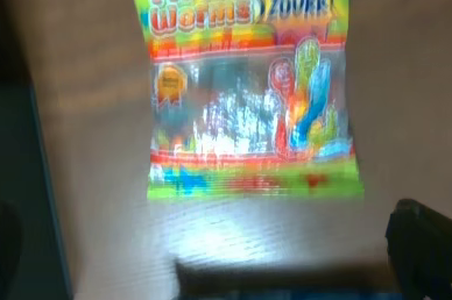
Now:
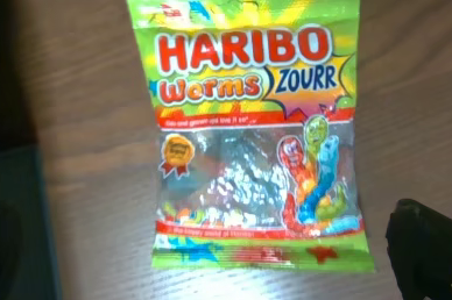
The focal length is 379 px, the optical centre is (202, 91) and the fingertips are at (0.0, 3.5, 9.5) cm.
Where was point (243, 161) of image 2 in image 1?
[235, 88]
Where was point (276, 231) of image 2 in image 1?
[268, 158]
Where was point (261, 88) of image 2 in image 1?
[252, 14]
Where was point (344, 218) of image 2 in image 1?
[335, 143]
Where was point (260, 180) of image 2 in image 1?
[251, 106]
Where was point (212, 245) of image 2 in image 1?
[206, 175]
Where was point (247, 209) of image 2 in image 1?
[239, 135]
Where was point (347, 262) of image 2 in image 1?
[338, 188]
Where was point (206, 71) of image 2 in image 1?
out of view
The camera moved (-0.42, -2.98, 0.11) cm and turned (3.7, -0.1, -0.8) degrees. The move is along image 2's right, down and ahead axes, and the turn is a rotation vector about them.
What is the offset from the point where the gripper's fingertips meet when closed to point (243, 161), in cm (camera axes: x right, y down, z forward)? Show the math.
In image 1: (235, 88)
Lens distortion: small
With the camera's turn undone = (235, 88) rotated by (-3.7, 0.1, 0.8) degrees = (236, 113)
Disparity in y = 113 - 161 = -48 px
Pixels from centre = 113 - 91 = 22 px
Depth = (focal length * move down - pixels from centre * move ahead) / disparity = (379 * (-2.98) - 22 * 0.11) / (-48) = (-1129.42 - 2.42) / (-48) = -1131.84 / (-48) = 23.6 cm
Right of the camera = (x - centre x) * depth / focal length = (243 - 202) * 23.6 / 379 = 2.6 cm
Down from the camera = (y - centre y) * depth / focal length = (161 - 91) * 23.6 / 379 = 4.4 cm
From the fingertips = (right, down, depth) - fingertips = (2.6, 4.4, 23.6) - (0.0, 3.5, 9.5) = (2.6, 0.9, 14.1) cm
If I closed now, would that point be between the fingertips? no
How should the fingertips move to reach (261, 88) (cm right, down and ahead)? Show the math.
In image 1: (252, 14)
Lens distortion: small
With the camera's turn undone = (252, 14) rotated by (-3.7, 0.1, 0.8) degrees = (253, 40)
Disparity in y = 40 - 88 = -48 px
Pixels from centre = 40 - 91 = -51 px
Depth = (focal length * move down - pixels from centre * move ahead) / disparity = (379 * (-2.98) - (-51) * 0.11) / (-48) = (-1129.42 - (-5.61)) / (-48) = -1123.81 / (-48) = 23.4 cm
Right of the camera = (x - centre x) * depth / focal length = (261 - 202) * 23.4 / 379 = 3.6 cm
Down from the camera = (y - centre y) * depth / focal length = (88 - 91) * 23.4 / 379 = -0.2 cm
From the fingertips = (right, down, depth) - fingertips = (3.6, -0.2, 23.4) - (0.0, 3.5, 9.5) = (3.6, -3.7, 13.9) cm
If I closed now, would that point be between the fingertips? no
